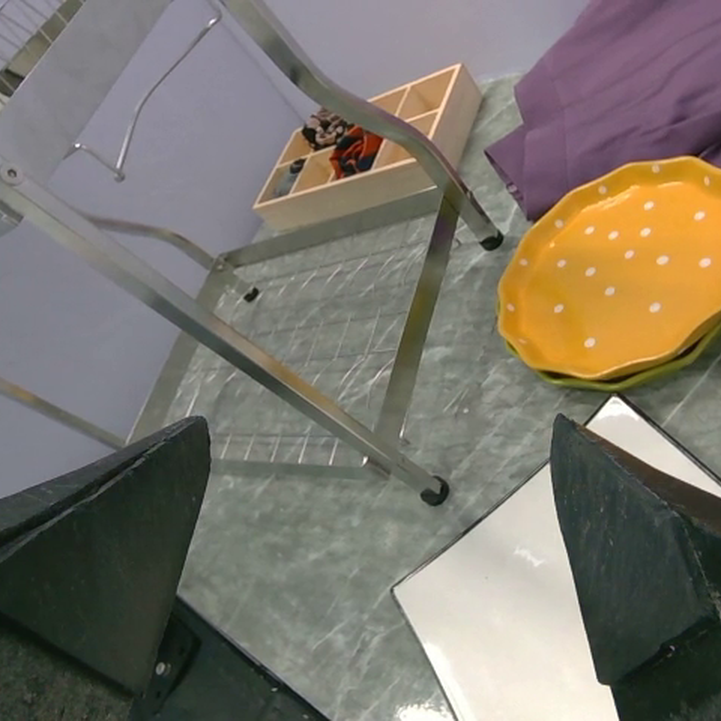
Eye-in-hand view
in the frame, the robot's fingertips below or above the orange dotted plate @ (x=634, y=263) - Below.
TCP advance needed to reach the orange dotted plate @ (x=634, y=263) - 25.7 cm.
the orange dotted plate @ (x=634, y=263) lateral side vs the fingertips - Right.
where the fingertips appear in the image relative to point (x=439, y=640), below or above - Above.
